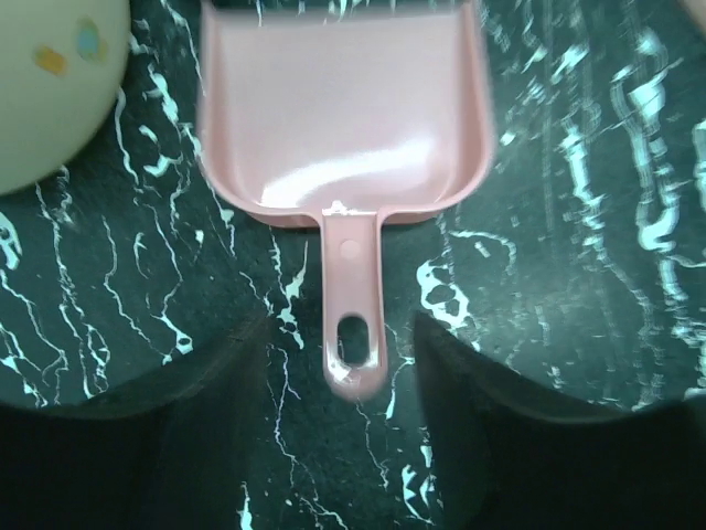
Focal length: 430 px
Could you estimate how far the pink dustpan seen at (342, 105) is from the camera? 9.8 in
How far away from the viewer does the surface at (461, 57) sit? 9.6 in
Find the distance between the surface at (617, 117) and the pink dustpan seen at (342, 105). 6.1 in
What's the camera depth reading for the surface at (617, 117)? 9.5 in
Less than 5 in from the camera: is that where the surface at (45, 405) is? No
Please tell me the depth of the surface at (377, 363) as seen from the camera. 10.2 in
